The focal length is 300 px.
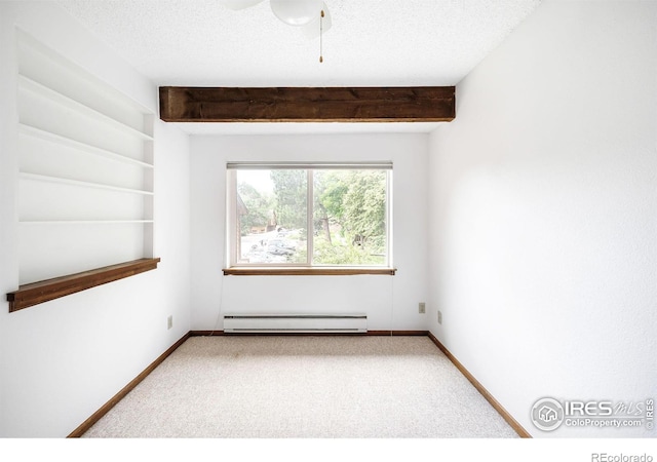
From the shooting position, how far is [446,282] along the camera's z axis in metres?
2.95

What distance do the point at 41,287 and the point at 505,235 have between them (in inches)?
103

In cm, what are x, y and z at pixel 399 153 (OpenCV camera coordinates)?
(79, -86, 337)

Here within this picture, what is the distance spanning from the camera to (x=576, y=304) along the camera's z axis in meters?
1.44

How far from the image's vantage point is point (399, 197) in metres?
3.38

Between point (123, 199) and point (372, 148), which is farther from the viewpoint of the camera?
point (372, 148)

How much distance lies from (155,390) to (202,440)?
225 centimetres

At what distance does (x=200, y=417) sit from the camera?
2.00 meters

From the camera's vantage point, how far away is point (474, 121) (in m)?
2.37

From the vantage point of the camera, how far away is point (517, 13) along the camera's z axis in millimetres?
1743

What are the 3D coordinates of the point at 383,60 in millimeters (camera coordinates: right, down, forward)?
(404, -1257, 2238)

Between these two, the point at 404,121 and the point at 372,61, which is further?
the point at 404,121

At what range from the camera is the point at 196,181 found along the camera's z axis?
336cm

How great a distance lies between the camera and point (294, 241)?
138 inches

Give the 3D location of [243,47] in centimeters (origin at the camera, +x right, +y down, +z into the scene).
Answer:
(-57, -124, 207)

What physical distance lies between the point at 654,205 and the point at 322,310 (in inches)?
108

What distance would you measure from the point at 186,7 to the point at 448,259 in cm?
273

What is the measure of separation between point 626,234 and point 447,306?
1.85 meters

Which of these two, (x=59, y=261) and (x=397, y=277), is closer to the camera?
(x=59, y=261)

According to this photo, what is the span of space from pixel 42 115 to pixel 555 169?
2749mm

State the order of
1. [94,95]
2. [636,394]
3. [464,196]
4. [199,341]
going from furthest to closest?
[199,341], [464,196], [94,95], [636,394]

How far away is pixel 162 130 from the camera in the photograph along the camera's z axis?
2.75 metres

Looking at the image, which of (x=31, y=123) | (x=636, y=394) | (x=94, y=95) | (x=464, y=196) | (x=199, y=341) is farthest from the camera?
(x=199, y=341)
